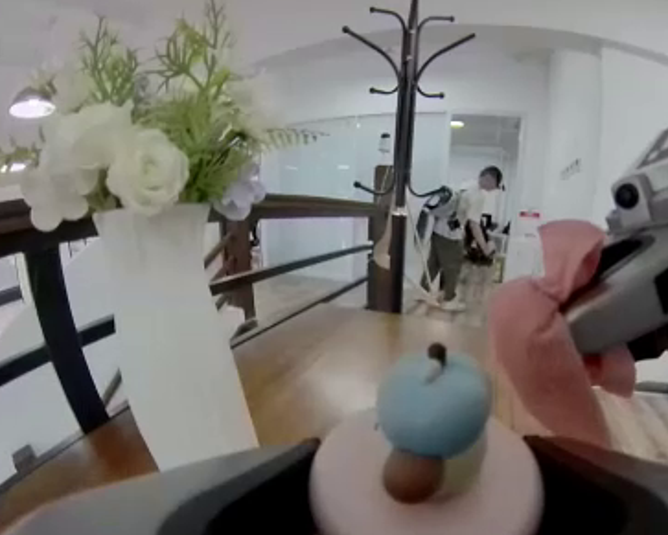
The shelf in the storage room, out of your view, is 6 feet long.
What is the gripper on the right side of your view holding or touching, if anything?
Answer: It is holding a piece of pink cloth.
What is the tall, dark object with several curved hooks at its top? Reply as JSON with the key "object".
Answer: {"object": "coat stand"}
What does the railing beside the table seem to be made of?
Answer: The railing seems to be made of dark wood, possibly with some metal bars.
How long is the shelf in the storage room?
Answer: The shelf in the storage room is 6 feet long.
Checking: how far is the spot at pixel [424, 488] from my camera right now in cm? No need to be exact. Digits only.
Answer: 5
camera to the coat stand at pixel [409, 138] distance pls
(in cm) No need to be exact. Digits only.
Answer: 78
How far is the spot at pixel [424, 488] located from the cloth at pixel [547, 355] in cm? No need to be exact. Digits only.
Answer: 7
